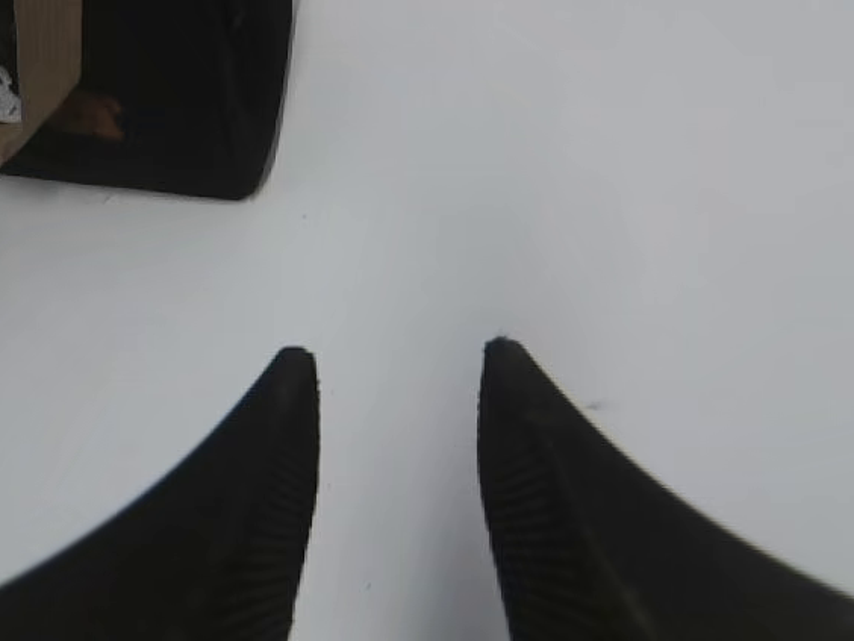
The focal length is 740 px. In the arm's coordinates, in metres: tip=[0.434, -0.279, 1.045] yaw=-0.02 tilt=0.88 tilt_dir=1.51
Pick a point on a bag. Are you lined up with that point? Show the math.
Bag: pixel (150, 52)
Spot straight below the gripper: (363, 543)
Error right in the image ≈ -0.103 m
Error up in the image ≈ 0.202 m
Image right, in the arm's axes = (cos(yaw), sin(yaw)) = (cos(-0.02), sin(-0.02)) = (1.000, -0.020)
Image up, in the arm's axes = (-sin(yaw), cos(yaw)) = (0.020, 1.000)
Move = error right × image right + error up × image up = -0.103 × (1.000, -0.020) + 0.202 × (0.020, 1.000) = (-0.099, 0.204) m
Target = tip + move = (0.434, -0.279) + (-0.099, 0.204) = (0.335, -0.075) m
Distance to move = √((-0.099)² + 0.204²) = 0.227 m
Lined up (within 0.02 m)? 0.227 ≥ 0.02, so no
